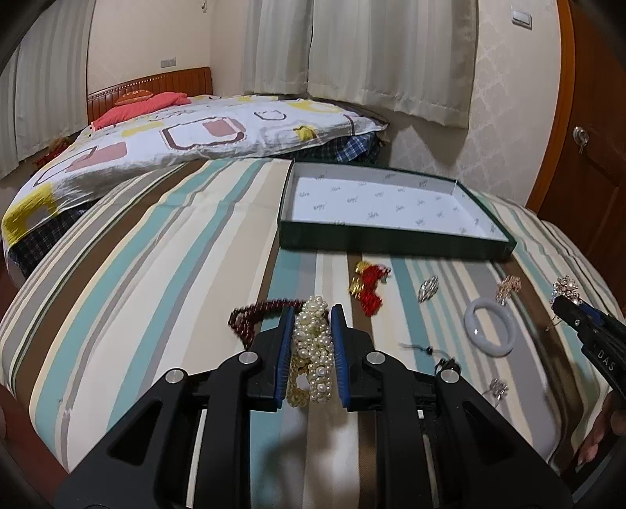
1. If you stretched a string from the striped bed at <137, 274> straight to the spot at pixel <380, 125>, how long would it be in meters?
1.065 m.
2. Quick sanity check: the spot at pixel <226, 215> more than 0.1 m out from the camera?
Yes.
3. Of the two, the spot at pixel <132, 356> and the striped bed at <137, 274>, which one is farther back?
The striped bed at <137, 274>.
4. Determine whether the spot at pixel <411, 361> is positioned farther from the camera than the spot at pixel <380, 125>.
No.
